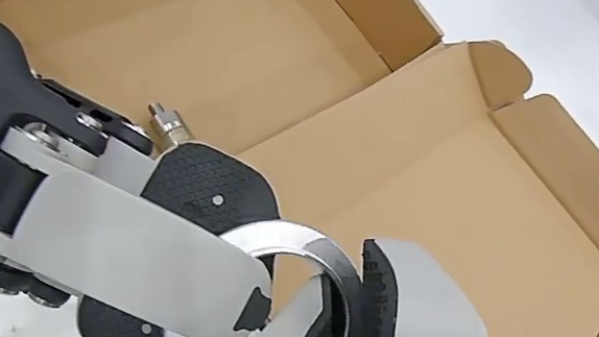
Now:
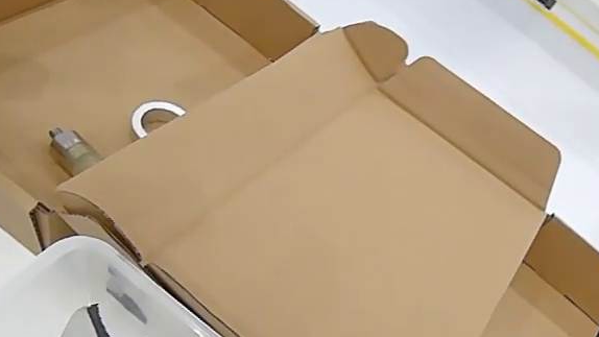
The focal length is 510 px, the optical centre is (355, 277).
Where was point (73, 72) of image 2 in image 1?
[180, 36]
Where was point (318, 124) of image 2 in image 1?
[424, 148]
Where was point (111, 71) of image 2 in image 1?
[218, 41]
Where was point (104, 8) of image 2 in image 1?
out of view
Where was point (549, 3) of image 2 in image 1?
out of view
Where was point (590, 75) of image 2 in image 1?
out of view
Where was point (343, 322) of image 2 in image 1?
out of view
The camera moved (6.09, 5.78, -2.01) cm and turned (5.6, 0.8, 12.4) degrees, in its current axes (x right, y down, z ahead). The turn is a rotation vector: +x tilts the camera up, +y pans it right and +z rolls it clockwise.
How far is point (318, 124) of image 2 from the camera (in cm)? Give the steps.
Match in image 1: (424, 148)
Lens distortion: small
Without the rotation = (424, 148) rotated by (-5.6, -0.8, -12.4) degrees = (392, 189)
Parallax in x = 392 - 318 = 74 px
Pixels from centre = 392 - 355 = 37 px
Depth = (focal length * move right - pixels from centre * move ahead) / parallax = (510 * 6.09 - 37 * (-2.01)) / 74 = (3105.9 - (-74.37)) / 74 = 3180.27 / 74 = 43.0 cm
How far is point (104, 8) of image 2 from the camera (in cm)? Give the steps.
Match in image 1: out of view, so can't triangulate
Depth by eye ≈ 47.3 cm
